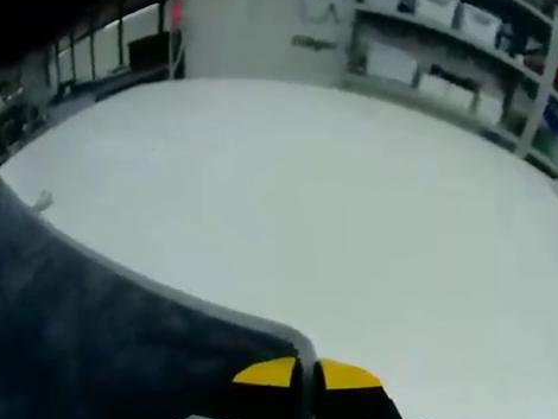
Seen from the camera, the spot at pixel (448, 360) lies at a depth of 4 in.
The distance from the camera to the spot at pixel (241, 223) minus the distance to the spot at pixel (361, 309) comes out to 2 in.
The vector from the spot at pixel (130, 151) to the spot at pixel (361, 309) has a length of 14 in.
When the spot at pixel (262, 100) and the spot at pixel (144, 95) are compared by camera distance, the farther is the spot at pixel (144, 95).
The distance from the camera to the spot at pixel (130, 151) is 12 in.
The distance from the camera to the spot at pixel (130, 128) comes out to 15 in.
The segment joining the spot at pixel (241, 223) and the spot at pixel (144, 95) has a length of 29 in.
